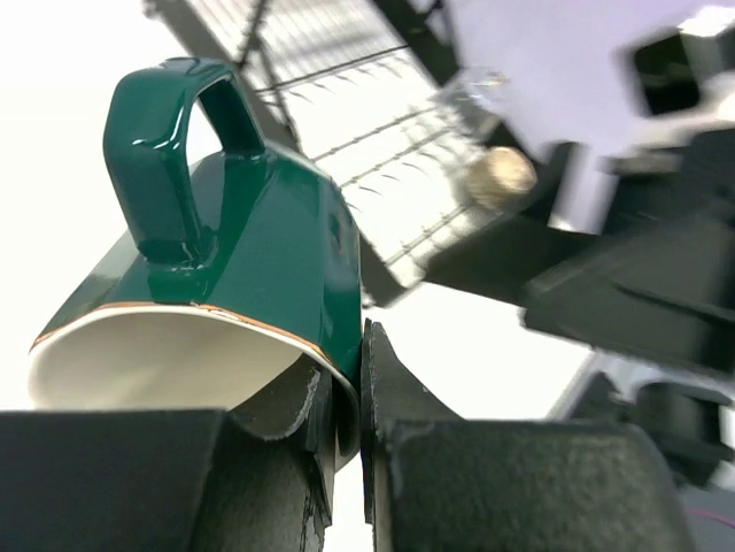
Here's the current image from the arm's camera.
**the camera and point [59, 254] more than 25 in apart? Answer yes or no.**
no

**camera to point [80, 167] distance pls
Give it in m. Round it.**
Looks like 0.37 m.

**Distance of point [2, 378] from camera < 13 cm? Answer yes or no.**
no

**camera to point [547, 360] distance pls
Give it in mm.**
Around 526 mm.

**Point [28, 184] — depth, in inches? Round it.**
I'd estimate 14 in.

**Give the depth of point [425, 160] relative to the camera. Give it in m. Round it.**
Approximately 0.53 m.

